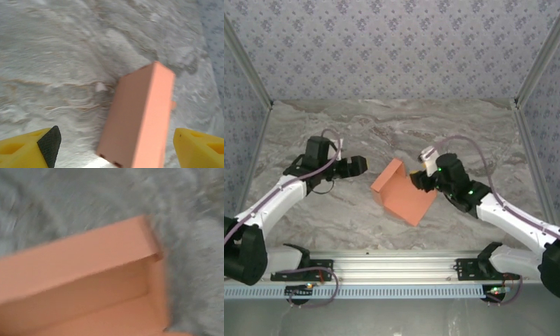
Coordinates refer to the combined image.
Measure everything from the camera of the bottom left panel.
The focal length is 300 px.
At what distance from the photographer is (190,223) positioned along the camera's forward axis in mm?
316

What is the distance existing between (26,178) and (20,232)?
0.087 metres

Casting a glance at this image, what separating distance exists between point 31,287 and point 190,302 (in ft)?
0.494

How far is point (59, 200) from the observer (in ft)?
1.193

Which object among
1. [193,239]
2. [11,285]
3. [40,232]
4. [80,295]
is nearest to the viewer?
[11,285]

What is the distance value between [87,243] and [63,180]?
20.9 cm

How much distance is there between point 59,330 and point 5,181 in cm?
21.8

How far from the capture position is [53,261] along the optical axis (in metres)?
0.189

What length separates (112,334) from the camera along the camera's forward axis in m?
0.263

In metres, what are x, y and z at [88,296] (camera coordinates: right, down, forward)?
(-0.019, 0.037, 0.248)

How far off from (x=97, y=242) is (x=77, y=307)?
0.088m

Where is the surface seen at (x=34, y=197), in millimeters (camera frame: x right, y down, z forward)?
(-92, -66, 372)

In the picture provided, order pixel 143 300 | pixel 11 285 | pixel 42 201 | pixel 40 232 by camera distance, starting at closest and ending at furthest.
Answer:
pixel 11 285, pixel 143 300, pixel 40 232, pixel 42 201

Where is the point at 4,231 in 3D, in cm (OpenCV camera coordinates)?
(-12.0, -2.3, 34.9)

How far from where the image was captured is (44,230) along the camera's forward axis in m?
0.341

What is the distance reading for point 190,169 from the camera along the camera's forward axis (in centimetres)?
36.1

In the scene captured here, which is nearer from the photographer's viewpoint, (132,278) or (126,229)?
(126,229)

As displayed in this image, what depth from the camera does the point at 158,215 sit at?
329 millimetres

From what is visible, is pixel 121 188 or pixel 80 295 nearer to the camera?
pixel 80 295

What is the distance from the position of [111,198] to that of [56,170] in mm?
91

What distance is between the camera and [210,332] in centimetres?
25.0

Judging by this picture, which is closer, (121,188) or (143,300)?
(143,300)

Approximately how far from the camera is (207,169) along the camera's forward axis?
35.6 cm
